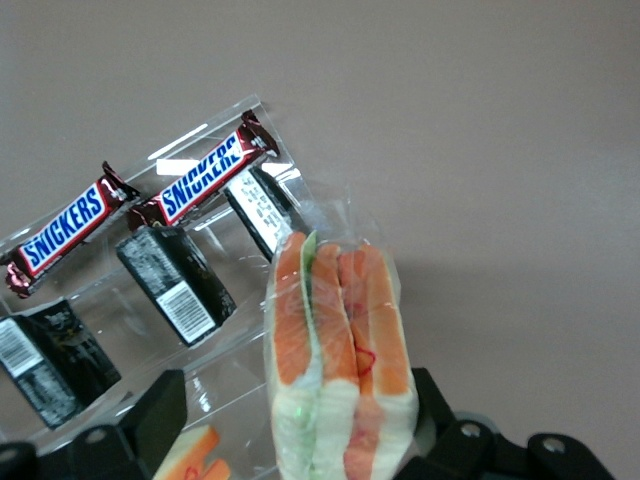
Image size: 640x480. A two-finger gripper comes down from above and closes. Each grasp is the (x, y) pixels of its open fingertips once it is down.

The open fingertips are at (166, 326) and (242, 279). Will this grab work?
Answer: Yes

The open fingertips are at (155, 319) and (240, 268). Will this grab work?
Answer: Yes

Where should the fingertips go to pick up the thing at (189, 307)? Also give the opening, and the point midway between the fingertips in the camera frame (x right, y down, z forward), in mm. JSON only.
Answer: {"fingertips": [[159, 318], [221, 251]], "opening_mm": 61, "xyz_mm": [-88, 30, 253]}

